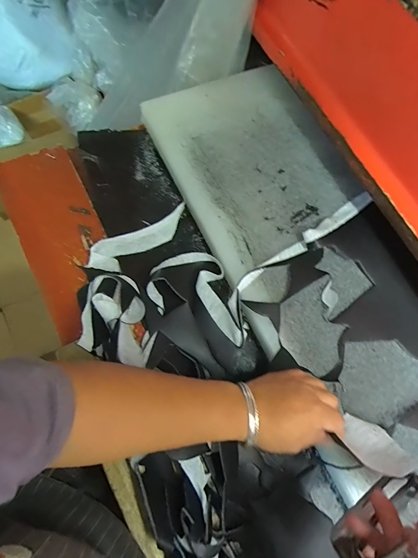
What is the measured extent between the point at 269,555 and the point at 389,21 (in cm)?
62.2

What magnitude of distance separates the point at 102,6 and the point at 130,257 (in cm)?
82.6

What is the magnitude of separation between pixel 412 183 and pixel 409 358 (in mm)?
234

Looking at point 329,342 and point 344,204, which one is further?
point 344,204

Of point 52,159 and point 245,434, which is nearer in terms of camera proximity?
point 245,434

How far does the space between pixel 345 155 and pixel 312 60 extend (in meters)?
0.147

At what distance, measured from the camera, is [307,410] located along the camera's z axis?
12.65 inches

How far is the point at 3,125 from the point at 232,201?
2.839 ft

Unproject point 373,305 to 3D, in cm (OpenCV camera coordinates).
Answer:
(23.4, 3.8, 45.0)

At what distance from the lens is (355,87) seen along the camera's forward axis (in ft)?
1.378

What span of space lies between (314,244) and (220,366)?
22.0cm

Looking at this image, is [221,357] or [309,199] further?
[309,199]

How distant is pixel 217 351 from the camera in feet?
1.461

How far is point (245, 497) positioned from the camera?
389 millimetres

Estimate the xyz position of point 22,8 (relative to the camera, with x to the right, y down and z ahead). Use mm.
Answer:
(-546, -792, 925)

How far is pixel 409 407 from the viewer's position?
16.31 inches

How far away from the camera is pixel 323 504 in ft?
1.327

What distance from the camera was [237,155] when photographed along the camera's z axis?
0.507 meters

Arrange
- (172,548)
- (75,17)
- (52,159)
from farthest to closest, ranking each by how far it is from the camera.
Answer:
(75,17), (52,159), (172,548)

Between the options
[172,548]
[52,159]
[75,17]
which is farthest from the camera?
[75,17]

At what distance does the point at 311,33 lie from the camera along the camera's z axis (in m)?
0.445

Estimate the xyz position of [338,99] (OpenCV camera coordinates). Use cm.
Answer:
(18.1, -25.2, 44.4)

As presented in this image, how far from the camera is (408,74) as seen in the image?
1.191 ft
